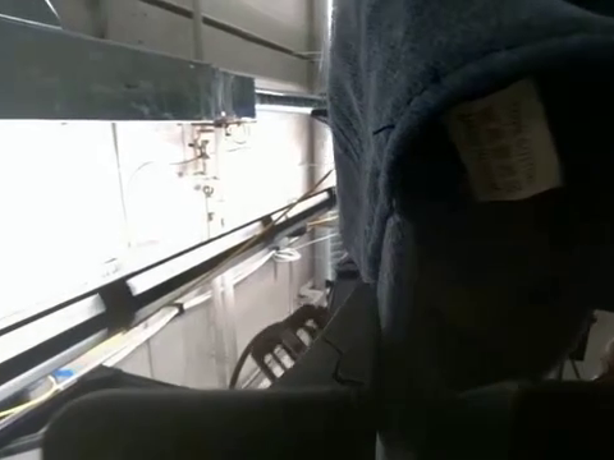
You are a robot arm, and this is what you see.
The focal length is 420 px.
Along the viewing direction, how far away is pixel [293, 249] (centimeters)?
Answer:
Approximately 487 cm.
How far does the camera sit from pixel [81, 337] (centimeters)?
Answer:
Maybe 148 cm.
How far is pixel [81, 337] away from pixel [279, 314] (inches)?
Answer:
Around 128 in.
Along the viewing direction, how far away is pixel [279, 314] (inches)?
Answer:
Around 183 in.
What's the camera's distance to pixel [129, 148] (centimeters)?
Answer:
The camera is 274 cm from pixel [129, 148].
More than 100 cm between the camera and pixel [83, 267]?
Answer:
yes
